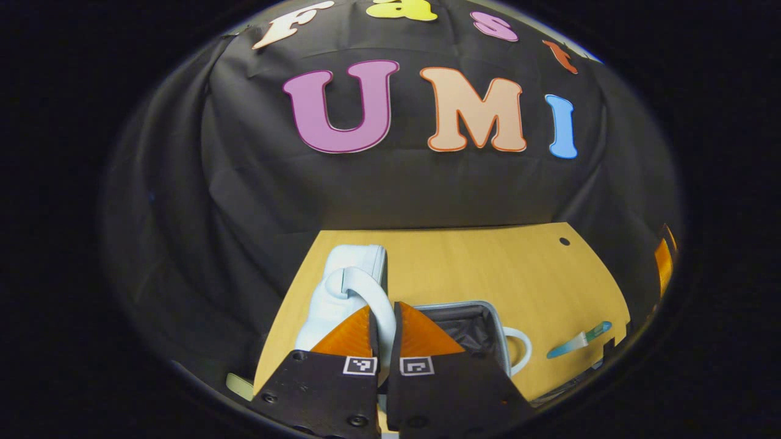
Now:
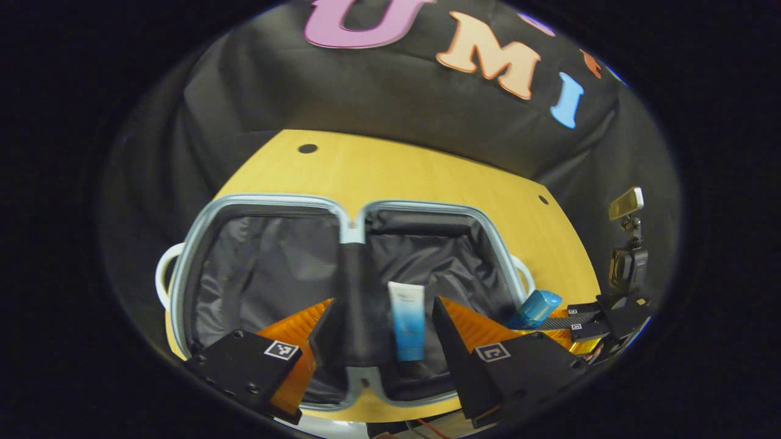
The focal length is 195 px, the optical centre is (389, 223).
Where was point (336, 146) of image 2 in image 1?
[369, 244]
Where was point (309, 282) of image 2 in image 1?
hidden
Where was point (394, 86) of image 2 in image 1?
[401, 185]
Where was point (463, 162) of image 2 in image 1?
[480, 232]
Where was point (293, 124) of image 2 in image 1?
[327, 225]
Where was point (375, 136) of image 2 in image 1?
[399, 228]
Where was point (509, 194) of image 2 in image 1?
[526, 252]
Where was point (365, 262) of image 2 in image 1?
hidden
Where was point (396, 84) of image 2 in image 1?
[403, 183]
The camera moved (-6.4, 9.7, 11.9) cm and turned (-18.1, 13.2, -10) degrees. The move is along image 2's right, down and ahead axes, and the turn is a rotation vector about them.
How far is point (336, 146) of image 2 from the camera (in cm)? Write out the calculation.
Same point in image 1: (369, 244)
Lens distortion: too large to triangulate
Depth ≈ 48.4 cm
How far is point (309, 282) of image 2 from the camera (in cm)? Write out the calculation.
Same point in image 1: hidden, so can't triangulate
Depth ≈ 20.4 cm
